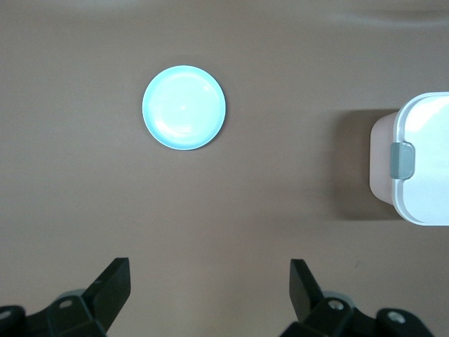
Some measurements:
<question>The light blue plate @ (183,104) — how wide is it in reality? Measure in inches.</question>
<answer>Roughly 7.3 inches.</answer>
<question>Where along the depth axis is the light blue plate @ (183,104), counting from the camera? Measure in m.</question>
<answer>About 0.617 metres from the camera.</answer>
